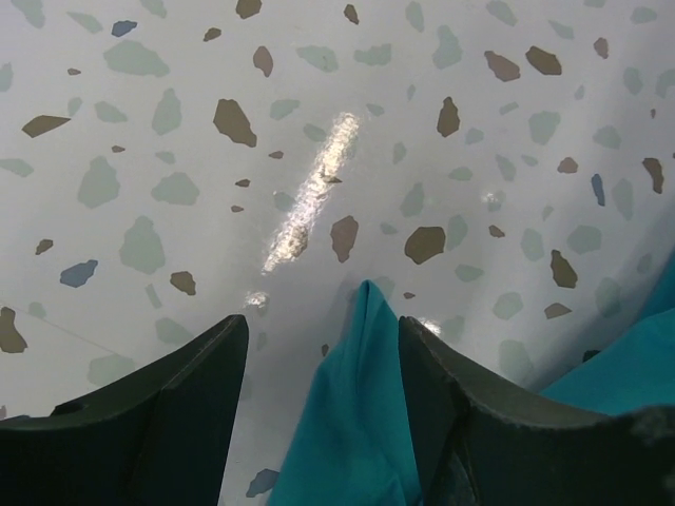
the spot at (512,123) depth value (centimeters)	20
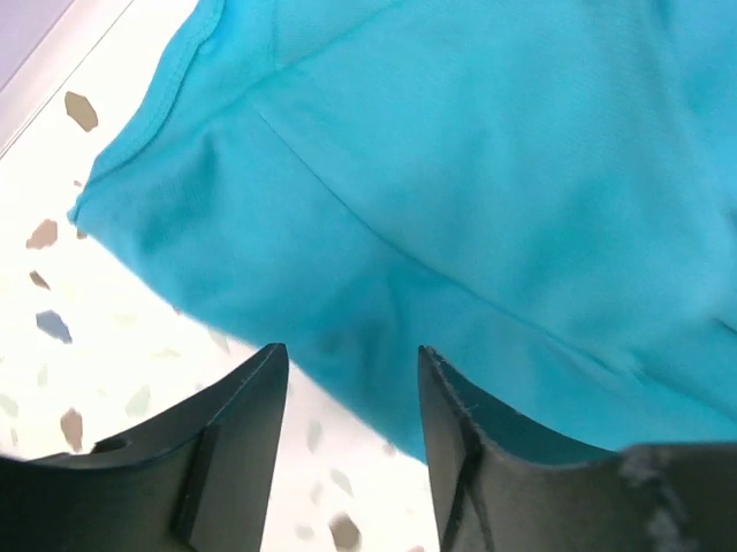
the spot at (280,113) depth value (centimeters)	18
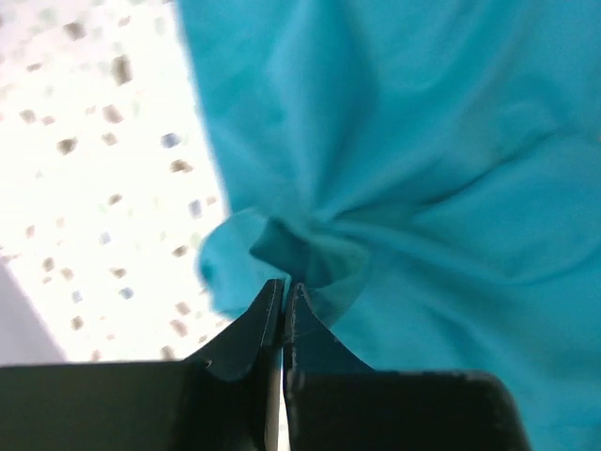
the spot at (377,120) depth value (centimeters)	21
